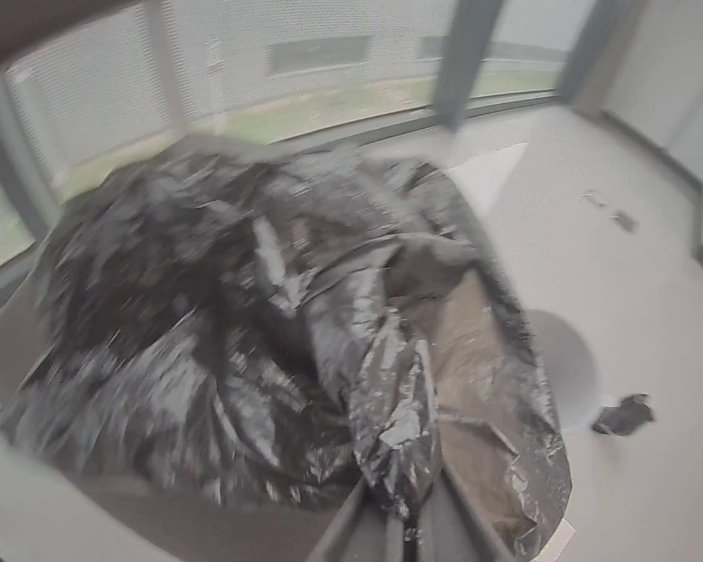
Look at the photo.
Operator: So how much further back is the spot at pixel column 606, row 107 than the spot at pixel column 507, row 190, then in meters?
Robot: 0.76 meters
Operator: Who's farther from the camera here, the spot at pixel column 610, row 116 or the spot at pixel column 672, row 221?
Robot: The spot at pixel column 610, row 116
Operator: farther from camera: the spot at pixel column 518, row 130 or the spot at pixel column 279, row 102?
Robot: The spot at pixel column 518, row 130
Operator: Between the spot at pixel column 279, row 102 and the spot at pixel column 606, row 107, how far is it in meters?
Robot: 2.59 meters
Operator: how far the spot at pixel column 672, row 221 from the spot at pixel column 610, row 116
Answer in meters.
Robot: 1.27 meters
Operator: How far apart, point to point, are the spot at pixel column 507, row 190 and the spot at pixel column 518, row 130 in meters?
Robot: 0.66 meters
